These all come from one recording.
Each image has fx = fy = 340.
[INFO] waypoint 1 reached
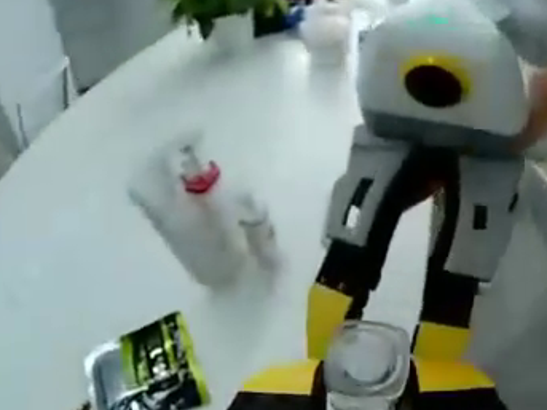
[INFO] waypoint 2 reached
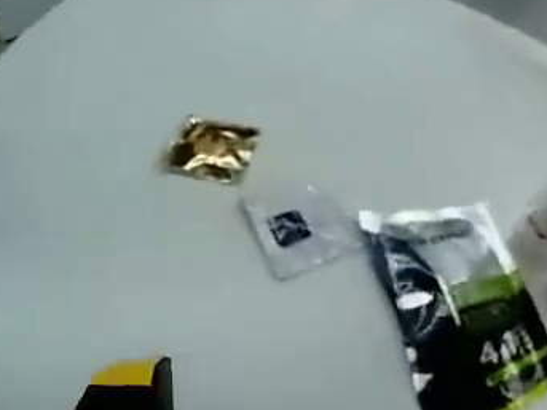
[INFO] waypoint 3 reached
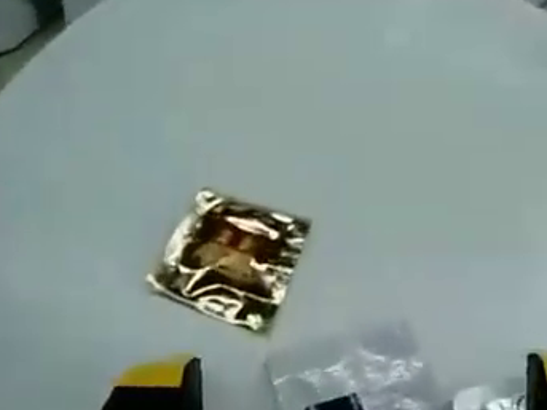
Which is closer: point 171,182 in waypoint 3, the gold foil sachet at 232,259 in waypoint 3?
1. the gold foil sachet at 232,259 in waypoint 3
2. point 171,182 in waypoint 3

1

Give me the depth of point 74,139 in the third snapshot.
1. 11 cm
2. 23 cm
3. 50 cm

2

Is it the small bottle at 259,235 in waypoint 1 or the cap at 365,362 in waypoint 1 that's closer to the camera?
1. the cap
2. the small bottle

1

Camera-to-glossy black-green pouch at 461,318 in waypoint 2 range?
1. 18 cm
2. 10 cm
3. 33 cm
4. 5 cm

1

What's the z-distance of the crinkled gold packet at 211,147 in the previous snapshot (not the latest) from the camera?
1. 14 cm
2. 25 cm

2

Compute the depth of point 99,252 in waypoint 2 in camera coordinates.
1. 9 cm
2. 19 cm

2

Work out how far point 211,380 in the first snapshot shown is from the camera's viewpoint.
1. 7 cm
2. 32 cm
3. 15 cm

2

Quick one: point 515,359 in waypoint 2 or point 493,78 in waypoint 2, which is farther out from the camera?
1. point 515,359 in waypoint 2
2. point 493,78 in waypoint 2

2

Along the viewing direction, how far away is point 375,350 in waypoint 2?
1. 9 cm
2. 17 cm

2

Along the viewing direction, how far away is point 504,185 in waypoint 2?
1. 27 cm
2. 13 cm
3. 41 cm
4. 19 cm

1

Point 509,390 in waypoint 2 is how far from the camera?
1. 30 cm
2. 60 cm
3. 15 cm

3

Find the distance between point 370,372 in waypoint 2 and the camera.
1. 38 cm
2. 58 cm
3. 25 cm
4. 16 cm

4

